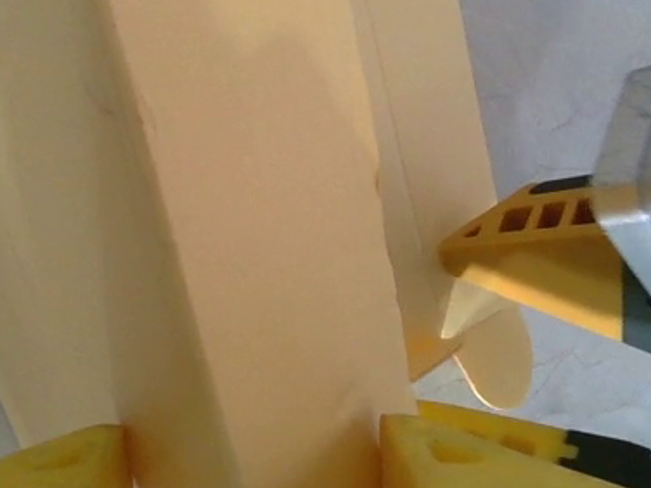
Operator: how much deeper in the frame is the spot at 618,37 than the spot at 618,130
(in inches) Roughly is fine. Number only.
Robot: 7
Operator: how far is the paper box at 220,184 from the spot at 618,130 in real life
(in inches) Roughly is fine. Number only.
Robot: 4
Operator: what is distance of the paper box at 220,184 to the camera
(in inches) Roughly is fine. Number only.
Robot: 3
Operator: In this picture, how far from the camera is the spot at 466,442 in inches? Roughly is fine. Number only.
Robot: 3
